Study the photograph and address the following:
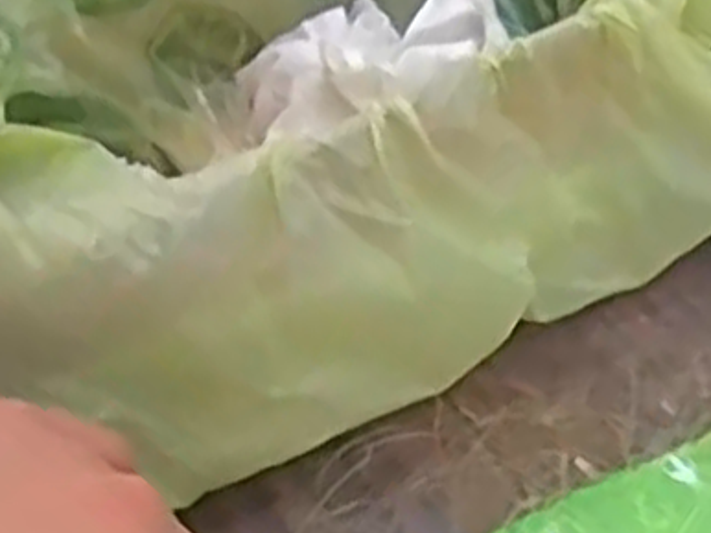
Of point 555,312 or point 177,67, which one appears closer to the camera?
point 555,312

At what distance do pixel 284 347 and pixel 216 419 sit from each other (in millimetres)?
33

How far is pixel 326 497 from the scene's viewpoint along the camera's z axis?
41.2cm

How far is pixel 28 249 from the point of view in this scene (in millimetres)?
355

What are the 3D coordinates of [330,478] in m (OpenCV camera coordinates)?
(-0.008, 0.069, 0.415)

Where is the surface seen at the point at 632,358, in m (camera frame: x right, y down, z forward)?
(0.095, 0.032, 0.438)

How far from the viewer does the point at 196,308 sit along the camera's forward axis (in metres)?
0.375

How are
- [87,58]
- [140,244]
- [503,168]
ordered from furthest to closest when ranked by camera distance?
[87,58], [503,168], [140,244]

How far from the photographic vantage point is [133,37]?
1.506 feet

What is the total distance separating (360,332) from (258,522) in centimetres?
7.1

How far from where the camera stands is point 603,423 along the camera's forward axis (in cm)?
42.0

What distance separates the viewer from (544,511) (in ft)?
1.264

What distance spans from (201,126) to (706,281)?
0.624 ft

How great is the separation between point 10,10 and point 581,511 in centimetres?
25.0

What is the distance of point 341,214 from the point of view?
0.380m

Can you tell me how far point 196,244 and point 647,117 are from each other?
15.6cm

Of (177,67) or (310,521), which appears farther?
(177,67)

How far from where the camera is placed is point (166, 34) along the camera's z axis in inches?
18.37

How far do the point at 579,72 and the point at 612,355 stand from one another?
3.92 inches

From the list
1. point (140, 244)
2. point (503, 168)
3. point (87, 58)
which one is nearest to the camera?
point (140, 244)

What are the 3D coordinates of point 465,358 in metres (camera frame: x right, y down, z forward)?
(0.036, 0.030, 0.417)

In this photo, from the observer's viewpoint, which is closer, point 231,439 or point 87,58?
point 231,439

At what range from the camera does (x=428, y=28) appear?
0.448m
